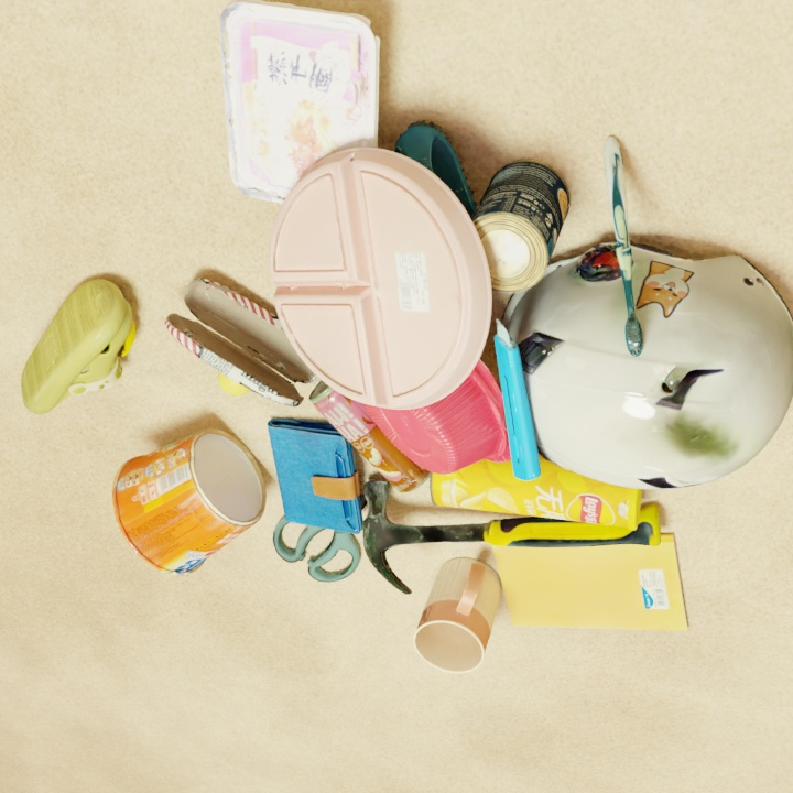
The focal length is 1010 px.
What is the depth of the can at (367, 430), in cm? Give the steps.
Edge pixels: (313, 388), (417, 486)
Real size across the line of sight ≈ 15.1 cm
Size in the image = √((417 − 313)² + (486 − 388)²) = 143 px
Depth = focal length × real size / size in the image = 1010 × 15.1 / 143 = 106.7 cm
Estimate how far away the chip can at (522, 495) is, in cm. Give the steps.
Edge pixels: (430, 475), (641, 499)
Real size across the line of sight ≈ 21.9 cm
Size in the image = √((641 − 430)² + (499 − 475)²) = 212 px
Depth = focal length × real size / size in the image = 1010 × 21.9 / 212 = 104.3 cm
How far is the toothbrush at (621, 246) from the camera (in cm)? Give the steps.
Edge pixels: (612, 136), (635, 356)
Real size across the line of sight ≈ 18.1 cm
Size in the image = √((635 − 612)² + (356 − 136)²) = 221 px
Depth = focal length × real size / size in the image = 1010 × 18.1 / 221 = 82.7 cm
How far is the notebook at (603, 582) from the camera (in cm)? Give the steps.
Edge pixels: (503, 594), (682, 579)
Real size across the line of sight ≈ 20.4 cm
Size in the image = √((682 − 503)² + (594 − 579)²) = 180 px
Depth = focal length × real size / size in the image = 1010 × 20.4 / 180 = 114.5 cm
